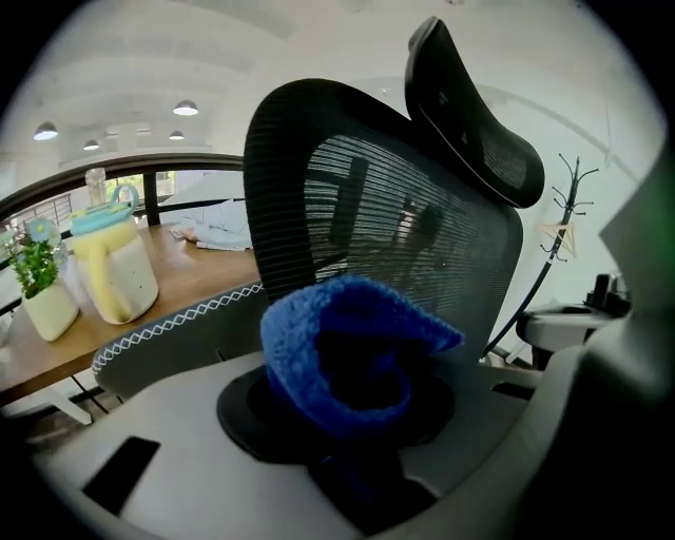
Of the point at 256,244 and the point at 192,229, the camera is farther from the point at 192,229.
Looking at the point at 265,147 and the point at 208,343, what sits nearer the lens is the point at 265,147.
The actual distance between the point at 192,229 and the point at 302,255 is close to 18.2 inches.
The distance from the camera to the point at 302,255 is 4.3 inches.
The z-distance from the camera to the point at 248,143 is 2.7 inches.
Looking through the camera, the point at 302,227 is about 3.9 inches away.
